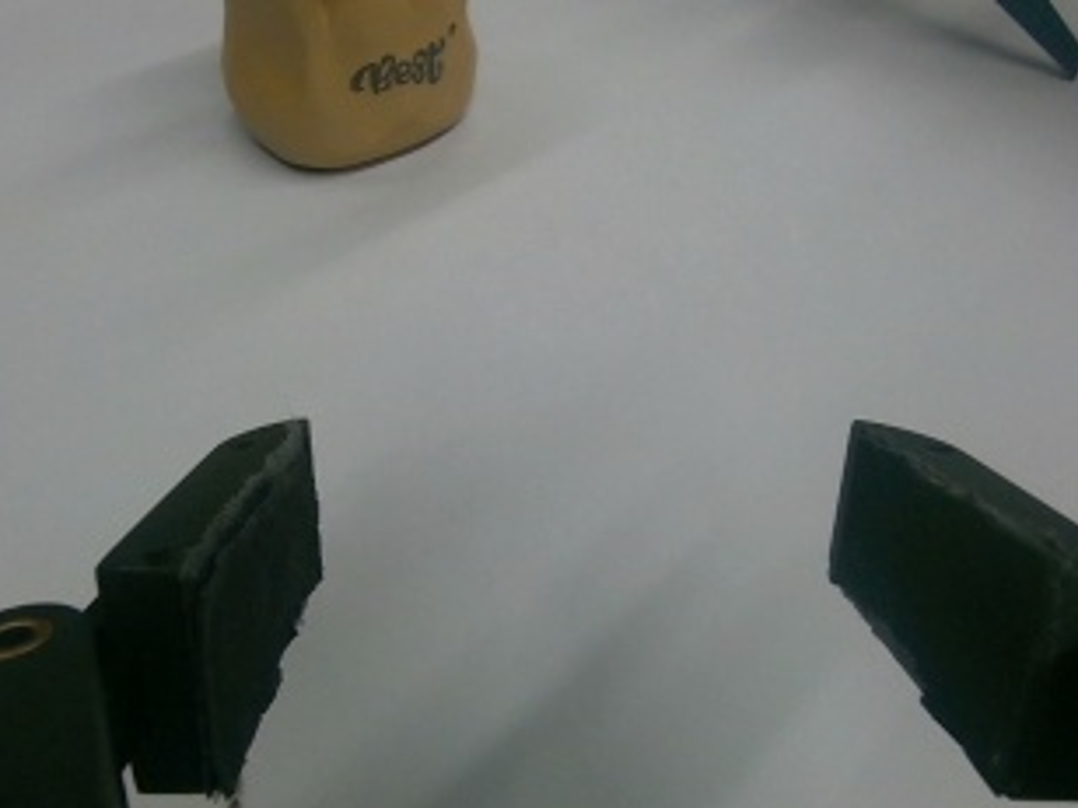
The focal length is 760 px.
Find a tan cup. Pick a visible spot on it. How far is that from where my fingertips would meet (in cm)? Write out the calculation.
Where the fingertips would meet: pixel (576, 470), depth: about 11.4 cm
Tan cup: pixel (348, 71), depth: about 22.8 cm
Ahead = object depth - fingertip depth = 22.8 - 11.4 = 11.4 cm
Right of the fingertips: about -5.9 cm
Down from the fingertips: about -11.3 cm
Total distance = sqrt(ahead^2 + right^2 + down^2) = sqrt(11.4^2 + (-5.9)^2 + (-11.3)^2) = 17.1 cm
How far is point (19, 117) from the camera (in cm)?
26.6
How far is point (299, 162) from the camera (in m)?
0.250
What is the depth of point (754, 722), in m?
0.164
